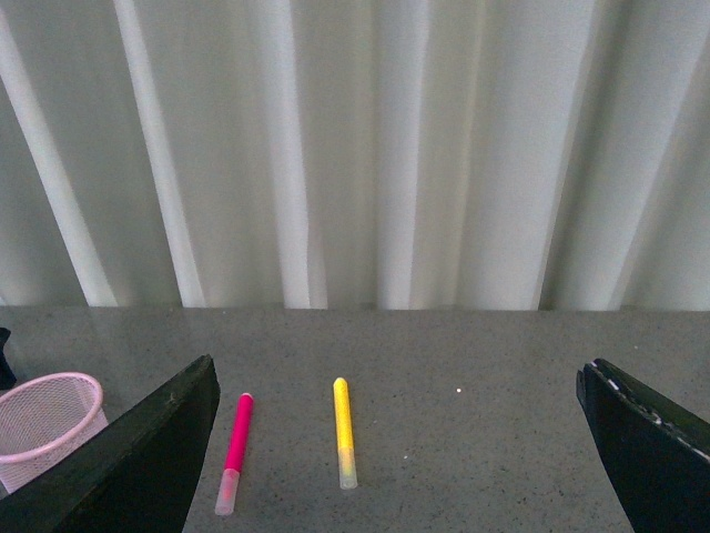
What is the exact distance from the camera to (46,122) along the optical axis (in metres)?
0.509

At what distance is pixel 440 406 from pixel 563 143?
0.331 m

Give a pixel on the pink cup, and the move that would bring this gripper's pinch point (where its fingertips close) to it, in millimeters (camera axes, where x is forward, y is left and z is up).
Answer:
(44,428), offset (277, 276, -112)

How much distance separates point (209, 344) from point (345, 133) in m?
0.322

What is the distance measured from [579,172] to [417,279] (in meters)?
0.249

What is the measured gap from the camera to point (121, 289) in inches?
25.89

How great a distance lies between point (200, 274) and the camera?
626 millimetres

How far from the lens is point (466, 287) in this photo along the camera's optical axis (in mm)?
653

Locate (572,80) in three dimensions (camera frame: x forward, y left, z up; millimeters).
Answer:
(473, -235, 207)

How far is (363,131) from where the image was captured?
21.67 inches

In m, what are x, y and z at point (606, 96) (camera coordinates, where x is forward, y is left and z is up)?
(0.513, -0.294, 0.206)

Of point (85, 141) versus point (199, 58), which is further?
point (85, 141)

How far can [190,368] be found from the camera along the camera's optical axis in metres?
0.093

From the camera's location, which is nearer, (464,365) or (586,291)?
(464,365)

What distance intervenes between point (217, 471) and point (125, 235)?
386 mm

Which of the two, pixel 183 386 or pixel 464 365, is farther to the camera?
pixel 464 365

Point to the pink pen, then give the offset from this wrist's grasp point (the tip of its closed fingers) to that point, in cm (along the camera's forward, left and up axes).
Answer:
(232, 449), offset (31.8, 12.5, -14.6)

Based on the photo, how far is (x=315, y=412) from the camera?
0.471m

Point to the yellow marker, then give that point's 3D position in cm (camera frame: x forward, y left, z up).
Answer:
(345, 432), at (43.4, 1.0, -15.8)

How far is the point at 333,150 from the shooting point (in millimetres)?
553
